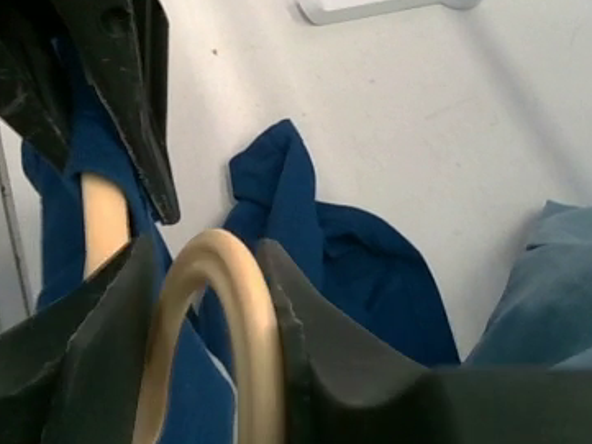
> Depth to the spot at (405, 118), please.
24.0in
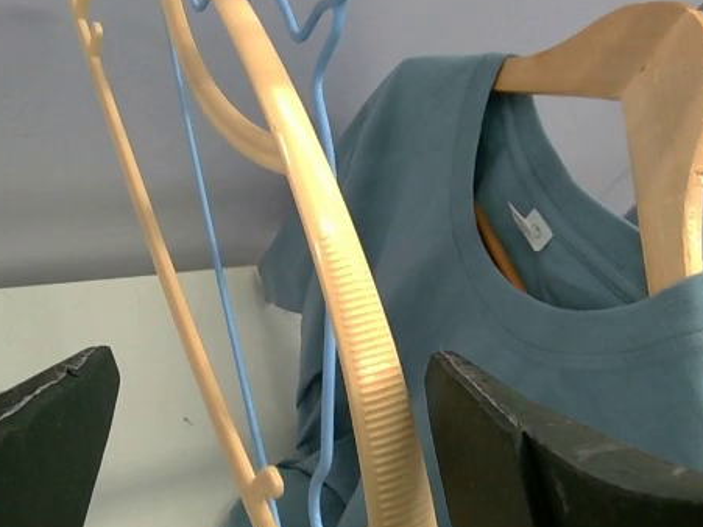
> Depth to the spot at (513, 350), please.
13.0in
